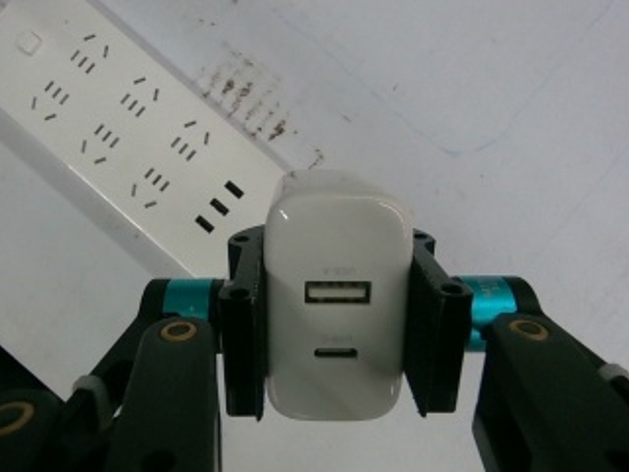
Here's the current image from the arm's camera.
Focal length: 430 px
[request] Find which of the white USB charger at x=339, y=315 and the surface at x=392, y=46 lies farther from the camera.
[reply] surface at x=392, y=46
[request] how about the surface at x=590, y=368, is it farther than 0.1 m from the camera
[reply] Nope.
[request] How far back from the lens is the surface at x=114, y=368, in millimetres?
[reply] 69
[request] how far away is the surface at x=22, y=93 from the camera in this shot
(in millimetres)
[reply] 247
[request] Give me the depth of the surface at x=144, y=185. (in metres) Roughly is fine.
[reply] 0.26
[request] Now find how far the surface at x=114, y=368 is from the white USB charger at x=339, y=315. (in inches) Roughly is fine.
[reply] 2
